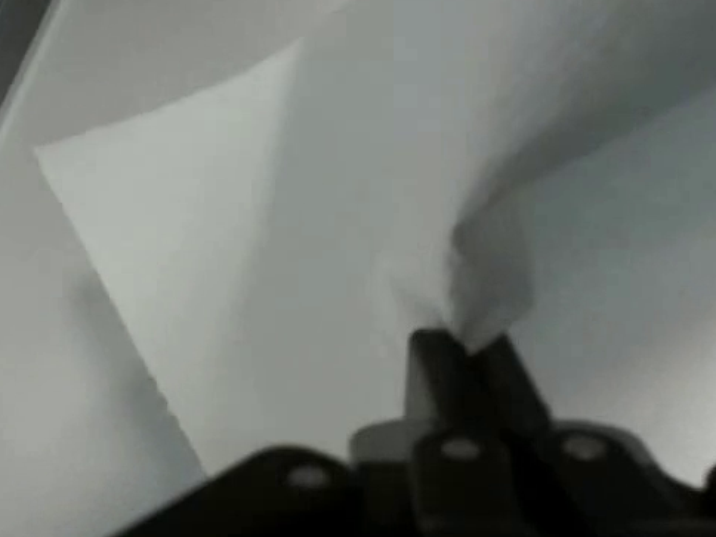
The photo places point x=259, y=9 at a depth of 13.6in.
The photo places point x=419, y=417 at a depth of 5.9in.
The photo places point x=116, y=527 at a depth of 16.4in.
The photo places point x=39, y=369 at a depth of 14.8in.
The photo places point x=123, y=437 at a depth of 15.7in.
The photo places point x=14, y=386 at a depth of 14.8in.
Point x=490, y=404 has a depth from the camera of 5.7in.
As the crow flies, point x=39, y=369 to point x=419, y=417 is 10.1in.
